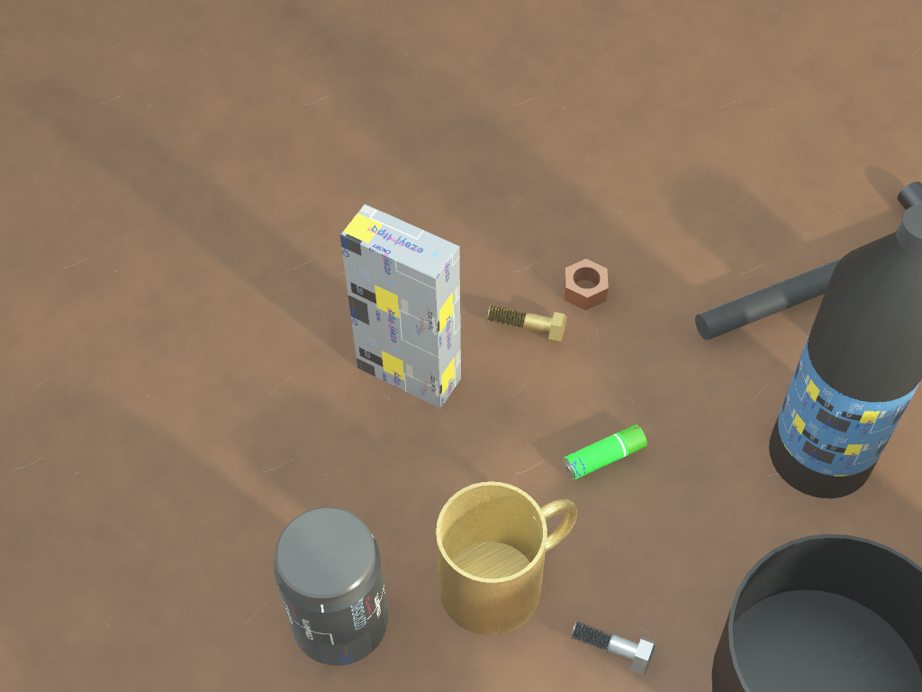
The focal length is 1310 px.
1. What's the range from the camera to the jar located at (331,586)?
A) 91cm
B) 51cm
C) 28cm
A
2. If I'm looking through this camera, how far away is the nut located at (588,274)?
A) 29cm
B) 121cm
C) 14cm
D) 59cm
B
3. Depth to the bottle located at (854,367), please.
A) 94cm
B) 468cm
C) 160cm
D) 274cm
A
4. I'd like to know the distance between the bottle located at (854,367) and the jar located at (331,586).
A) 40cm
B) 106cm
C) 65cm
A
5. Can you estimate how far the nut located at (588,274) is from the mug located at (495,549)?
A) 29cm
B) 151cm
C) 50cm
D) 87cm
A
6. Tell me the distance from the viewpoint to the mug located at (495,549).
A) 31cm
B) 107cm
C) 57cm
B
